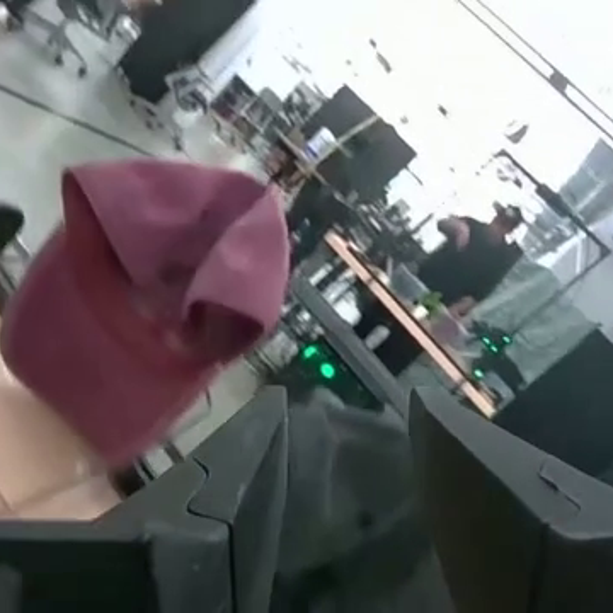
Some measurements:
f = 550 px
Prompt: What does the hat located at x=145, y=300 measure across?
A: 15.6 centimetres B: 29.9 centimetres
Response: A

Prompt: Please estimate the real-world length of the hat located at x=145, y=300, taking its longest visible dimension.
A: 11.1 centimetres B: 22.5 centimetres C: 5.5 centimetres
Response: B

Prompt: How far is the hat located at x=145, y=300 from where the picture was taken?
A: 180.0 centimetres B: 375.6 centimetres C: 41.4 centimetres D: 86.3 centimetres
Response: C

